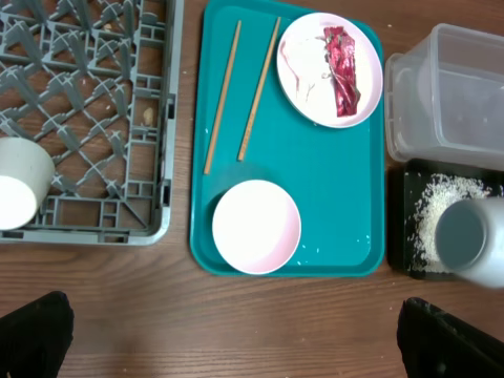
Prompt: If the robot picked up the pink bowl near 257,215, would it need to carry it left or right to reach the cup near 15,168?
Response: left

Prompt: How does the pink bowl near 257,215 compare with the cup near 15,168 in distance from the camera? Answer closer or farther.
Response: farther

